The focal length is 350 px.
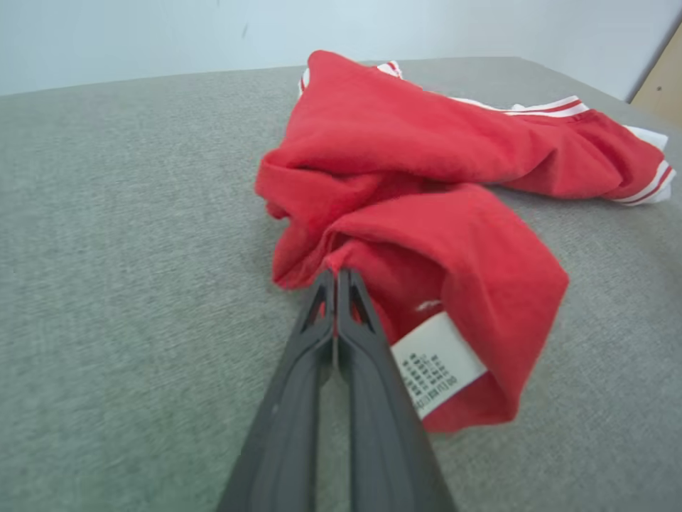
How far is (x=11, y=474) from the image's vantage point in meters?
0.094

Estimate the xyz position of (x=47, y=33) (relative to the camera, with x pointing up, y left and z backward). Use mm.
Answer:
(248, 328, -350)

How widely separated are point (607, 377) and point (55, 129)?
0.335m

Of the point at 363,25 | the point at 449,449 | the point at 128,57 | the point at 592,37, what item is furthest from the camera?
the point at 592,37

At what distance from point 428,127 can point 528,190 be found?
0.101m

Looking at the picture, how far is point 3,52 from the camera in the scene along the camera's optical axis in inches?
13.36

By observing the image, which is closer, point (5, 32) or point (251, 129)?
point (251, 129)

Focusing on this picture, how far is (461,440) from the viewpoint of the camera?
0.428ft

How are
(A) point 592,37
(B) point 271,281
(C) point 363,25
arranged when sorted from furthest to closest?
(A) point 592,37 → (C) point 363,25 → (B) point 271,281

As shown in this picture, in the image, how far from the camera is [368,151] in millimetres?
134

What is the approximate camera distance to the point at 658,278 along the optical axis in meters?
0.213

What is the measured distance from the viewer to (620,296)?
0.195m

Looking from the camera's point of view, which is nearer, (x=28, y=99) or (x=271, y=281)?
(x=271, y=281)

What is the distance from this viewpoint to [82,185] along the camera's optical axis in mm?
171

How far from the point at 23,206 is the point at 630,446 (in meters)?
0.290

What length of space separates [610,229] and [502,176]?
0.113 metres

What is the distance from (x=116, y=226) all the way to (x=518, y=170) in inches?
8.16

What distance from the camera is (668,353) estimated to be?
177 millimetres

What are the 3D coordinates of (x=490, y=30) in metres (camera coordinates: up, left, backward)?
(0.450, -0.297, -0.673)

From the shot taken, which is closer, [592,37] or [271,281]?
[271,281]

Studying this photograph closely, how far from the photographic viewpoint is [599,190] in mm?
226

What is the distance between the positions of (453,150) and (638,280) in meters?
0.151

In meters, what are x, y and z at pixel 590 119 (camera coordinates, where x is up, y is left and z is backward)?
(0.094, -0.172, -0.236)
